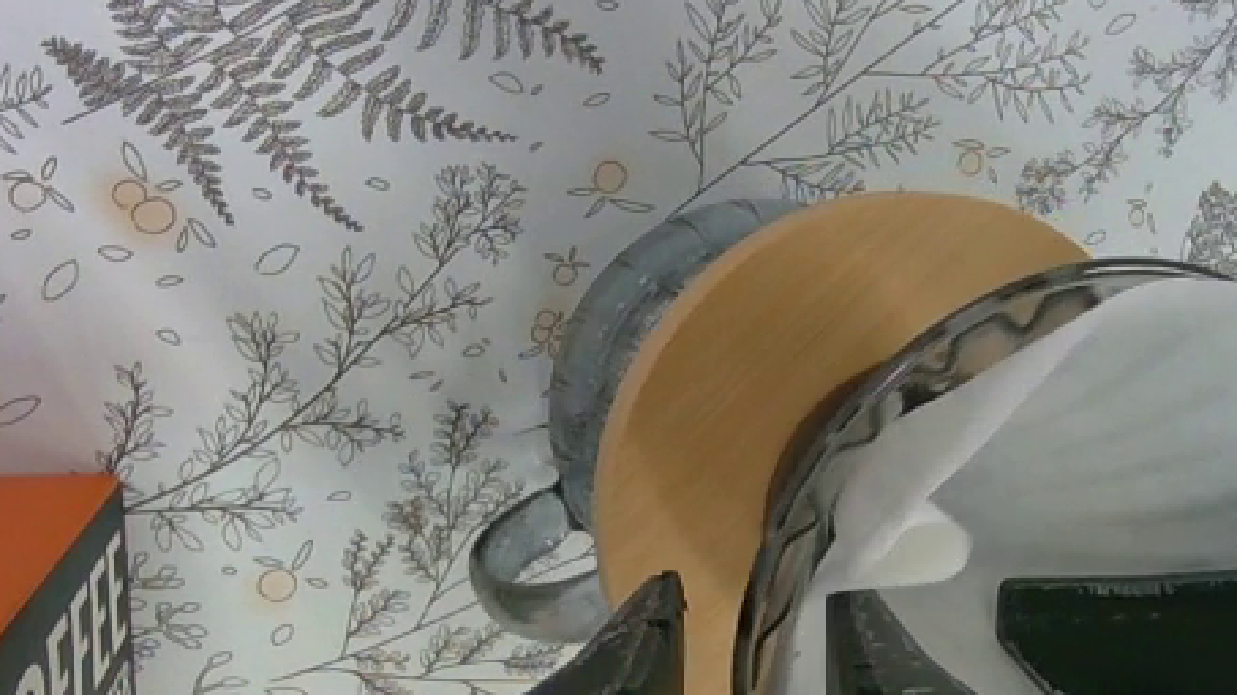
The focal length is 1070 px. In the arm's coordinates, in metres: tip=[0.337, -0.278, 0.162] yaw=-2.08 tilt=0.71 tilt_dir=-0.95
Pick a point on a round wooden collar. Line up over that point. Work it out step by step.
Round wooden collar: at (843, 282)
Going straight down, the gripper lands at: (680, 535)
Error right in the image ≈ 0.028 m
Error up in the image ≈ 0.042 m
Image right, in the arm's axes = (cos(yaw), sin(yaw)) = (cos(-2.08), sin(-2.08)) = (-0.487, -0.873)
Image up, in the arm's axes = (-sin(yaw), cos(yaw)) = (0.873, -0.487)
Move = error right × image right + error up × image up = 0.028 × (-0.487, -0.873) + 0.042 × (0.873, -0.487) = (0.023, -0.045) m
Target = tip + move = (0.337, -0.278) + (0.023, -0.045) = (0.360, -0.323) m
Length of the move = √(0.023² + (-0.045)²) = 0.051 m
Already lined up (within 0.02 m)? 0.051 ≥ 0.02, so no
